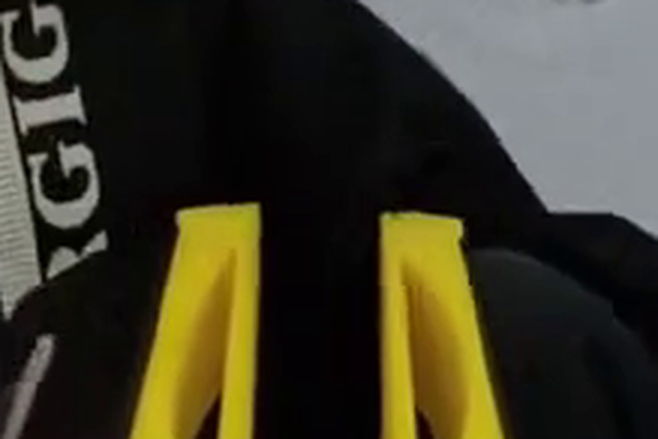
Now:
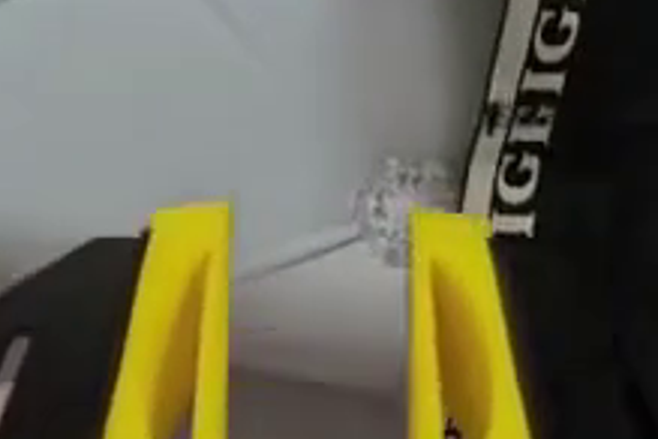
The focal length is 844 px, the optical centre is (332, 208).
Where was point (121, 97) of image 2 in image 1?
out of view
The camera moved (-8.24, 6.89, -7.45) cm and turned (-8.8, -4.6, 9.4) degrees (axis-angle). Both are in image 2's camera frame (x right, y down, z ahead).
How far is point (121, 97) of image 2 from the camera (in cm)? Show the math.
In image 1: out of view, so can't triangulate
Depth by eye ≈ 22.5 cm
